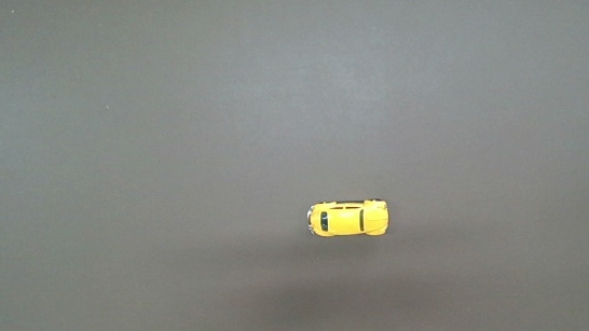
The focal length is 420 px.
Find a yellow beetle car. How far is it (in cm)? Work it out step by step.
Pixel: (365, 216)
Opposite edges: (307, 218), (388, 216)
Span in the image = sqrt((388 - 307)**2 + (218 - 216)**2) = 81 px
Physical span ~ 10.9 cm
Depth = focal length * physical span / span in the image = 420 * 10.9 / 81 = 56.5 cm
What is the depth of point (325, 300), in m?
0.605
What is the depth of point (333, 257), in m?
0.597
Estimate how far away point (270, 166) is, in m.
0.580
